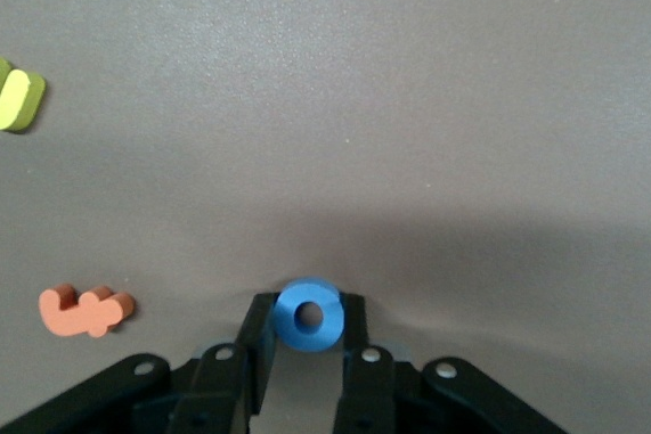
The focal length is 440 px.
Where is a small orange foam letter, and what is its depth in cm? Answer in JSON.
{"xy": [100, 309], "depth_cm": 15.7}
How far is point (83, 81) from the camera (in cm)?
16.2
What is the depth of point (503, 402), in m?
0.098
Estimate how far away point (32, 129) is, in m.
0.165
